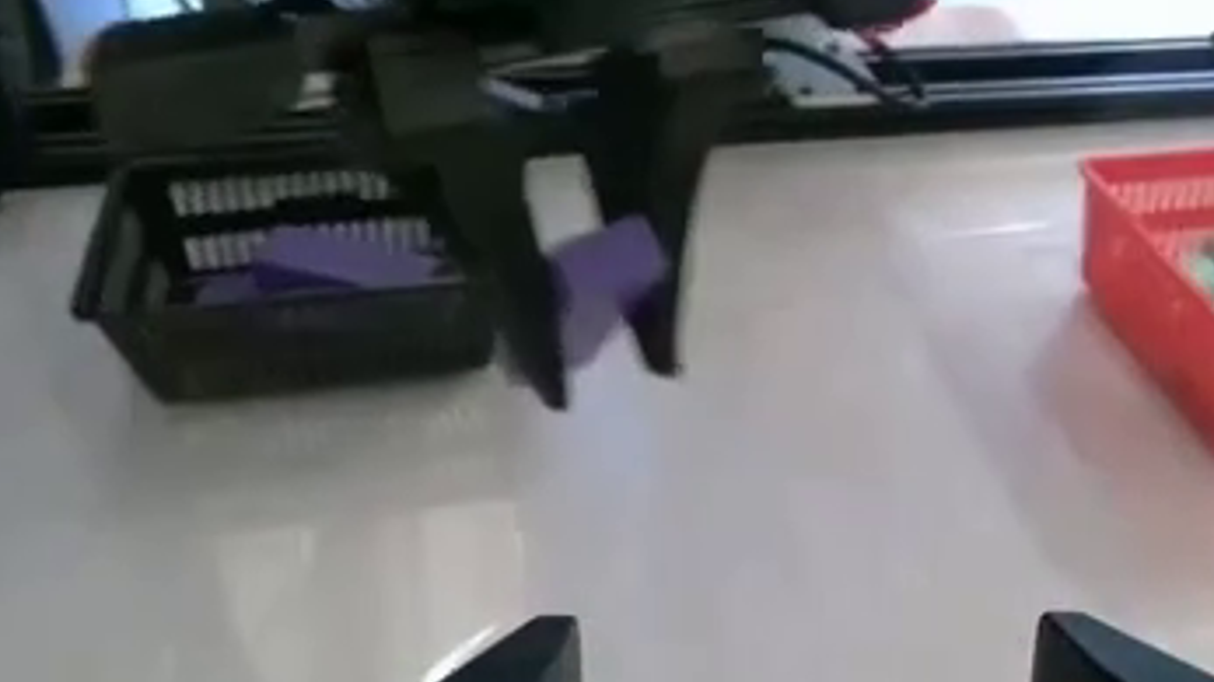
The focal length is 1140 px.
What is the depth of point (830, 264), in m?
0.53
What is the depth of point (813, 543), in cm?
39.7
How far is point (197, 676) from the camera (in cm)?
34.7
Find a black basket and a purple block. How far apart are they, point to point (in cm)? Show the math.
Black basket: at (194, 211), depth ≈ 48.4 cm
Purple block: at (607, 264), depth ≈ 25.4 cm
Offset in the image plane ≈ 21.1 cm
Depth offset = 48.4 - 25.4 = 23.0 cm
Straight-line distance = sqrt(offset in the image plane^2 + depth offset^2) = sqrt(21.1^2 + 23.0^2) = 31.2 cm
